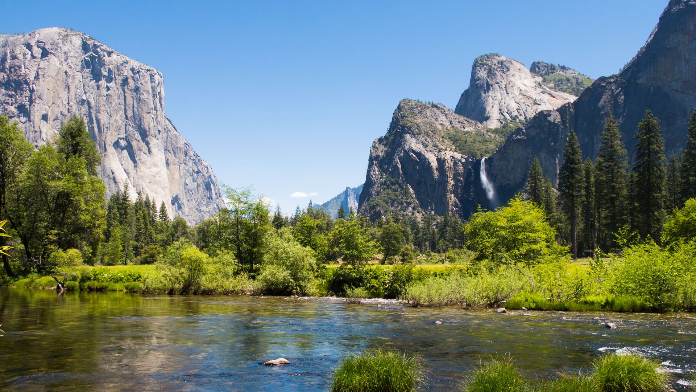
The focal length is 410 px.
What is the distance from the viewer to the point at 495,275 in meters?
28.5

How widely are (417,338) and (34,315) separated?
19.9m

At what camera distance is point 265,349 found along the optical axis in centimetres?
1478

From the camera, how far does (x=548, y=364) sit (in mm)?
11898

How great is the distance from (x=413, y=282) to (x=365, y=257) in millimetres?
6441

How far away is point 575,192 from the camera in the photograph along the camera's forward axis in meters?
66.3

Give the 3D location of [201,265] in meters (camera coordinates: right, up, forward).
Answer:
(-13.13, -6.21, 37.09)

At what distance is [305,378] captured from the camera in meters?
11.1

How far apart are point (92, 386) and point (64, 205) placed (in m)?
41.6

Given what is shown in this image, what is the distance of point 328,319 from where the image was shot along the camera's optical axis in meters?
22.3

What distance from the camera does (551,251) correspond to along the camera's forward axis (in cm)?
3422

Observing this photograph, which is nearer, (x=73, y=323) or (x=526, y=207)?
(x=73, y=323)

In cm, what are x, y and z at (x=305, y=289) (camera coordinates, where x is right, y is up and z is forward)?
(-377, -827, 3669)

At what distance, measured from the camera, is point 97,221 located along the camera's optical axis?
157 ft

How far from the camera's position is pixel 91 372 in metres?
11.3

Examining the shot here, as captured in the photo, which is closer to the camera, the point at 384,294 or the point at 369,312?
the point at 369,312

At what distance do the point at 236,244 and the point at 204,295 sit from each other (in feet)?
30.2

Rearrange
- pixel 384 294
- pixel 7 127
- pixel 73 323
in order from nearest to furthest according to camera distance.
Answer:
pixel 73 323 < pixel 384 294 < pixel 7 127

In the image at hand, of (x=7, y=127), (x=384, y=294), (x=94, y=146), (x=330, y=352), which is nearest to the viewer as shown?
(x=330, y=352)

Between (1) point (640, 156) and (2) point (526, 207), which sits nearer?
(2) point (526, 207)

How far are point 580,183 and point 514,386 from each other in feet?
238

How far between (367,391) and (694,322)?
58.7 ft

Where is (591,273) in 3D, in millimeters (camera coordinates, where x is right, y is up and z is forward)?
(14627, -4622, 24859)
